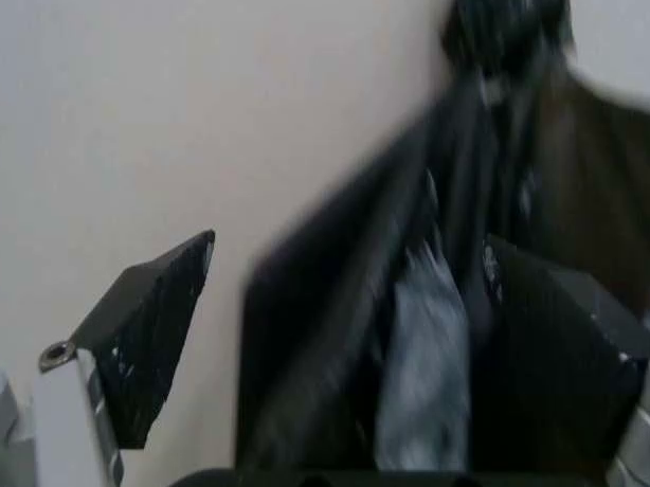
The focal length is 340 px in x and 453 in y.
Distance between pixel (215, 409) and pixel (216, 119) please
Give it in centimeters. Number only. 14.2
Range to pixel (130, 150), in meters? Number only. 0.186
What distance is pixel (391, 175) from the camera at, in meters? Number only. 0.202
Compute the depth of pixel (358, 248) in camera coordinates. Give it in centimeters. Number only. 19.5
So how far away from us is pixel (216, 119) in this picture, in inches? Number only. 7.7
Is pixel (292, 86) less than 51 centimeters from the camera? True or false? True
